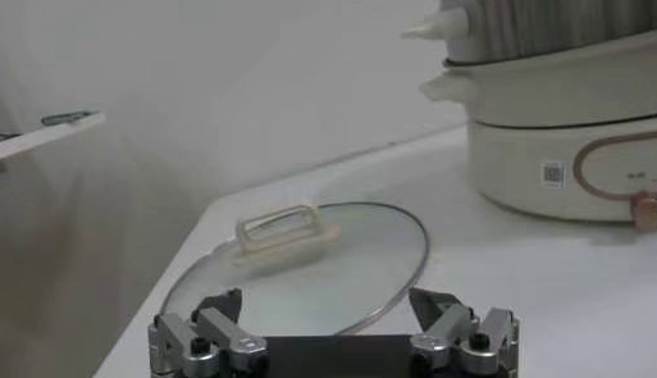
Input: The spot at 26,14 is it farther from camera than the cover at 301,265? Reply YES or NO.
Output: YES.
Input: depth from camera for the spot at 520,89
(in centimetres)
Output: The camera is 35.0 cm from the spot at 520,89.
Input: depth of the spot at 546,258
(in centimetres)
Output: Depth: 33.9 cm.
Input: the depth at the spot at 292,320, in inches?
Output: Looks like 13.9 in.
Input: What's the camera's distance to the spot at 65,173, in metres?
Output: Depth: 0.794 m.
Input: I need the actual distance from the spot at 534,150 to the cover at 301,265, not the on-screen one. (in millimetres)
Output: My estimate is 243 mm.
